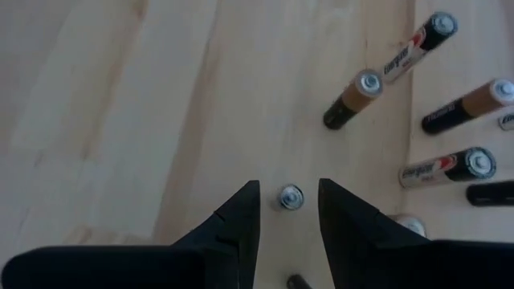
Prompt: Would shifting the gripper to the right, as the camera sees it, shrink its sideways misalignment with the dark battery at pixel (493,193)?
Response: yes

Prompt: Printing this photo line by line beginning at the top, would the dark battery at pixel (493,193) start printing later than the copper battery at pixel (491,96)?
Response: yes

